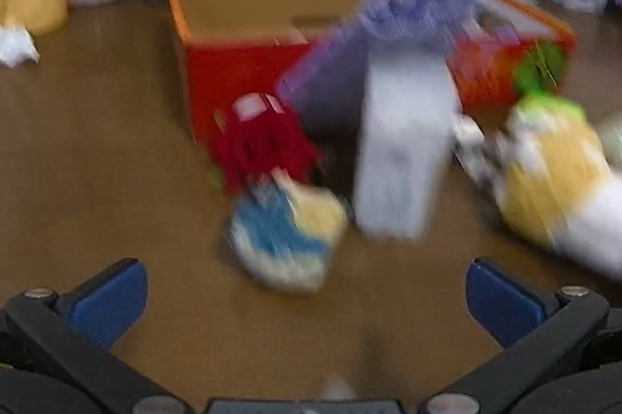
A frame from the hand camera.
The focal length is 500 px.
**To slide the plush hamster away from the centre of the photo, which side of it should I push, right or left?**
left

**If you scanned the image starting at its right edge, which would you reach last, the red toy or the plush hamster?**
the red toy

